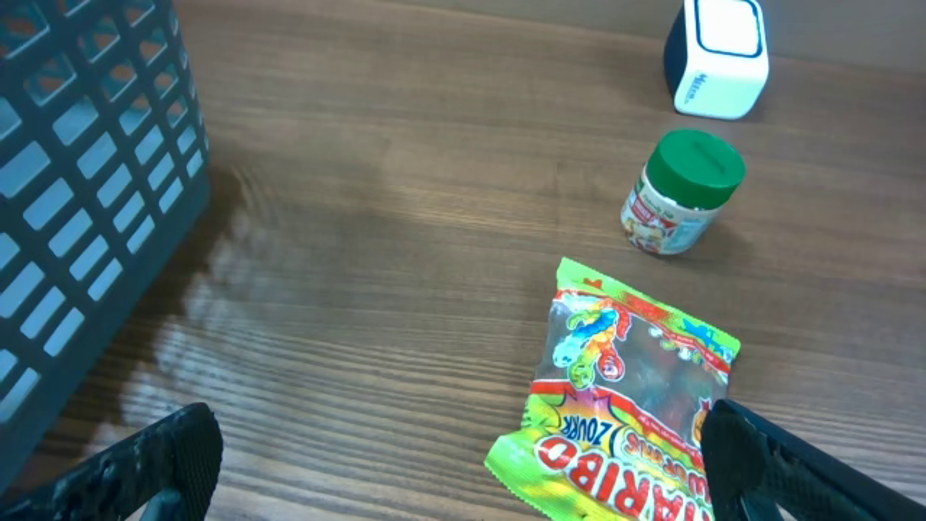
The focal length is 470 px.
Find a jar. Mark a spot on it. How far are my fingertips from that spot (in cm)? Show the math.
Where the fingertips would meet: pixel (459, 427), depth ~ 9.5 cm
Jar: pixel (692, 174), depth ~ 33.7 cm
Ahead = object depth - fingertip depth = 33.7 - 9.5 = 24.2 cm
Right of the fingertips ~ 16.5 cm
Down from the fingertips ~ -9.6 cm
Distance = sqrt(ahead**2 + right**2 + down**2) = sqrt(24.2**2 + 16.5**2 + (-9.6)**2) = 30.8 cm
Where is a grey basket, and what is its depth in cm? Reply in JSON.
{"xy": [104, 143], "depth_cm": 25.2}
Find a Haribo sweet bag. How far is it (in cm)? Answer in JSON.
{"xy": [599, 460], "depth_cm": 25.8}
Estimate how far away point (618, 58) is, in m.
0.583
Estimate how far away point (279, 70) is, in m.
0.503
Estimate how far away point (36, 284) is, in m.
0.226
